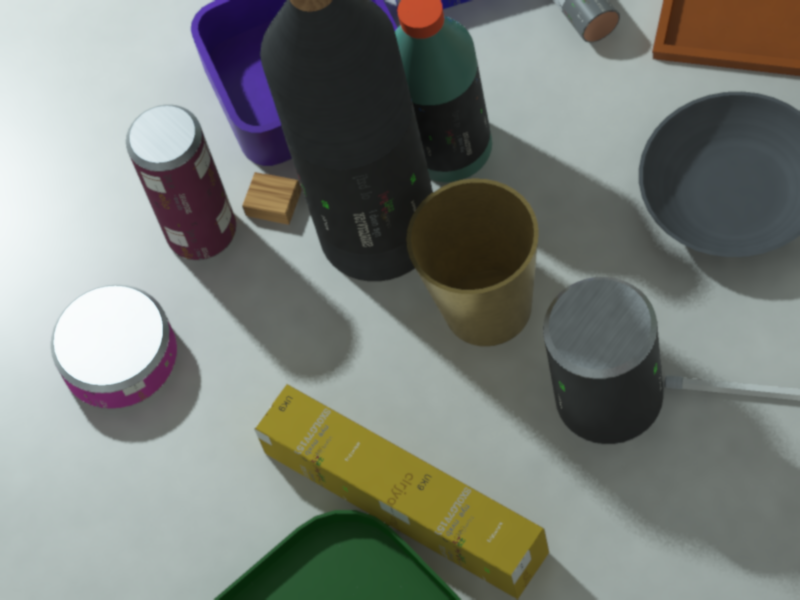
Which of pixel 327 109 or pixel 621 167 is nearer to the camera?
pixel 327 109

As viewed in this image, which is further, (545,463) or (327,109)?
(545,463)

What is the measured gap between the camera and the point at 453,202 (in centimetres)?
169.9

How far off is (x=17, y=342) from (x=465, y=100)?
0.37 meters

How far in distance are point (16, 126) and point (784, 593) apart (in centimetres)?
67.9

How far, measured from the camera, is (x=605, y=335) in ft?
5.28

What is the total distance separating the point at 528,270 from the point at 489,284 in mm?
102

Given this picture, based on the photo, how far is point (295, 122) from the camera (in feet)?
5.27

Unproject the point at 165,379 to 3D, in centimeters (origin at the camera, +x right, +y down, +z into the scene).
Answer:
(-16.5, 5.6, 175.4)

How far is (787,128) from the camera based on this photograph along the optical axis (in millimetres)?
1772

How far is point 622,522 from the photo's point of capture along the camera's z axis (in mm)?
1665

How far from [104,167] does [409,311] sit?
0.874 ft

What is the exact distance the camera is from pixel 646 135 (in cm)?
180.4

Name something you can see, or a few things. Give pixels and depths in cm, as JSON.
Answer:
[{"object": "cup", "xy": [475, 255], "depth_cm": 175.0}, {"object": "can", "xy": [604, 360], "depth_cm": 160.0}]

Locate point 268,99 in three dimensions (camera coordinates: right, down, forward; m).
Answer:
(-0.098, -0.149, 1.859)

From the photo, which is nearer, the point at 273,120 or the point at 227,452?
the point at 227,452

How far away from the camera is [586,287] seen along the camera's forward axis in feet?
5.34

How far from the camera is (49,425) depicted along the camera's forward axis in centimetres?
175.7
